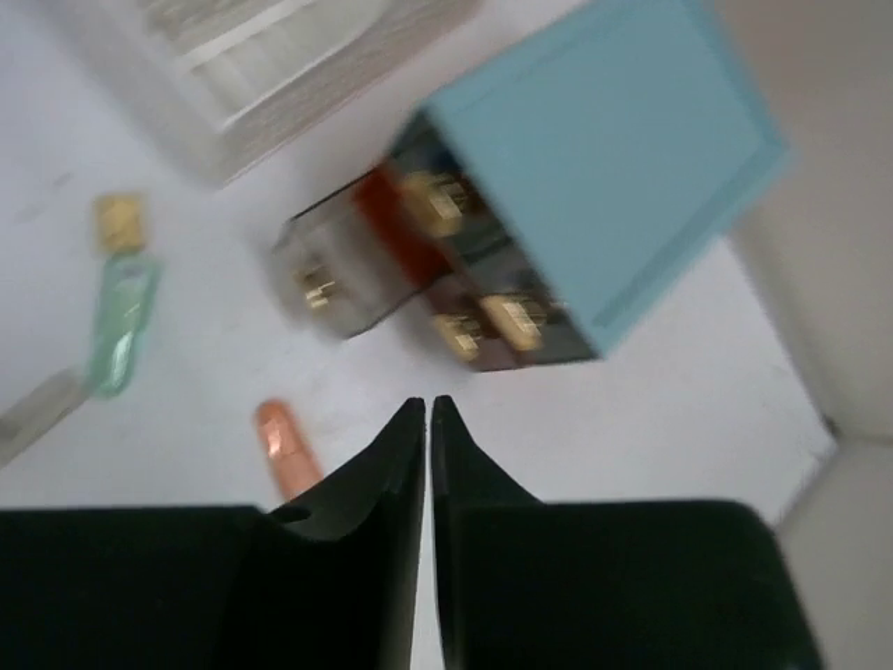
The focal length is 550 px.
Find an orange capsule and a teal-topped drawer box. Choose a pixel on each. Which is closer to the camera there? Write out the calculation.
Orange capsule: pixel (293, 461), depth ≈ 35.2 cm
Teal-topped drawer box: pixel (572, 170), depth ≈ 30.2 cm
Comparison: 30.2 < 35.2
Answer: teal-topped drawer box
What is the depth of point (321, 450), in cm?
37.2
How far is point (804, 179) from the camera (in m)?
0.504
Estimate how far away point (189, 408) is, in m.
0.342
